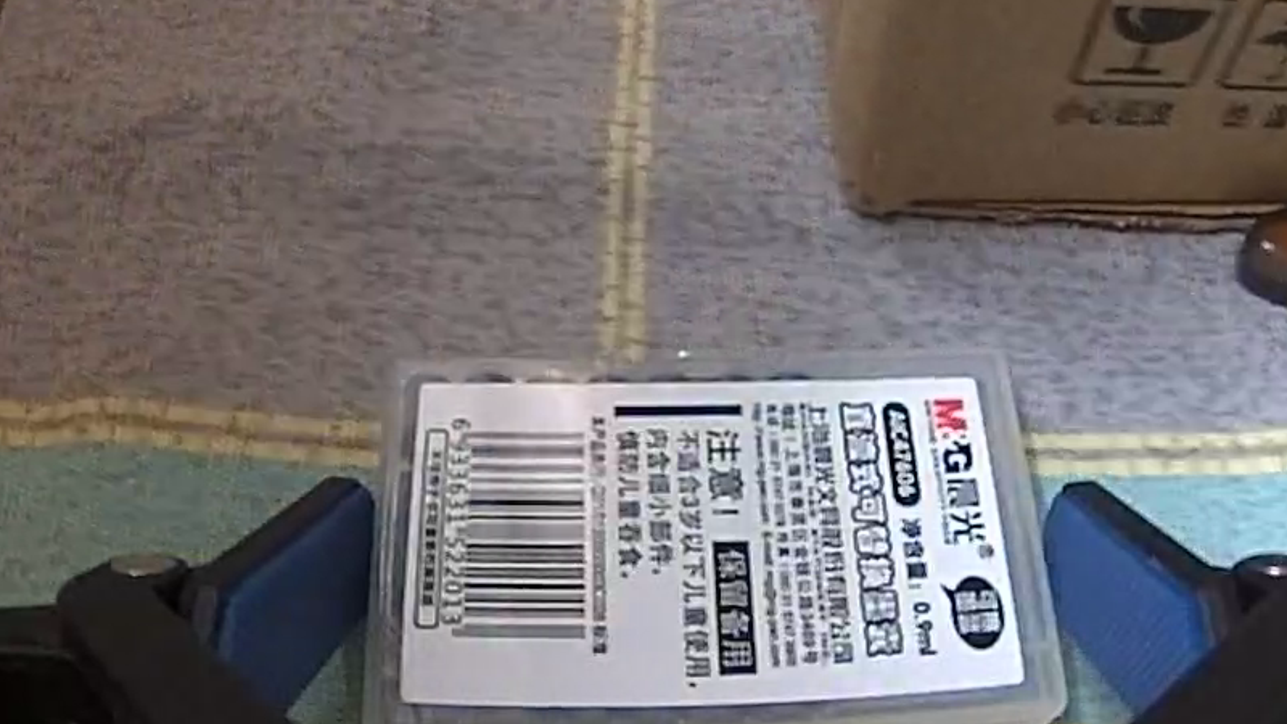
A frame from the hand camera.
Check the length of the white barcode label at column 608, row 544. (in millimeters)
Around 75 mm long.
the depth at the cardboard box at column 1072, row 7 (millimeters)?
Depth: 153 mm.
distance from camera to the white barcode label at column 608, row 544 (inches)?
I'd say 5.6 in.
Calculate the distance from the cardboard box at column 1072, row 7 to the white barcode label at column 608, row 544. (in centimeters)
Roughly 9.2 cm in a straight line.
